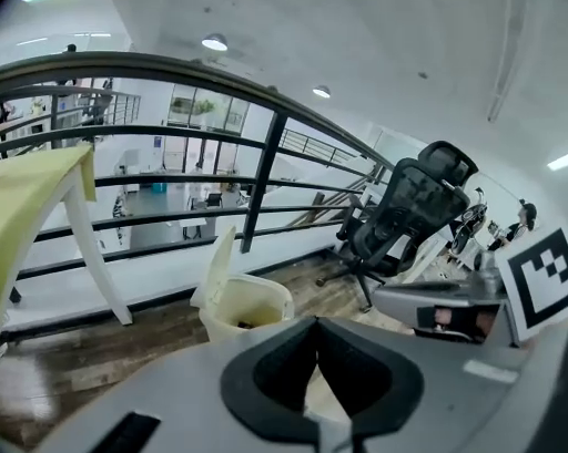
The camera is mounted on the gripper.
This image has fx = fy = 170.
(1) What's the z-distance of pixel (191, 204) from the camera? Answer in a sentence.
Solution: Pixel (191, 204) appears at a camera distance of 523.3 centimetres.
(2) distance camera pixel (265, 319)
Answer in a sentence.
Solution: The camera sees pixel (265, 319) at a depth of 69.8 centimetres.
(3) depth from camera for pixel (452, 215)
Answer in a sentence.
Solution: Judging by eye, pixel (452, 215) is 66.9 centimetres from the camera.
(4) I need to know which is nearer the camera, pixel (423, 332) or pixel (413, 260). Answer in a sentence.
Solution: Between pixel (423, 332) and pixel (413, 260), the one more in the foreground is pixel (423, 332).
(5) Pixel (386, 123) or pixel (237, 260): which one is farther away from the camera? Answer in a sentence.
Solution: Comparing pixel (237, 260) and pixel (386, 123), the more distant object is pixel (386, 123).
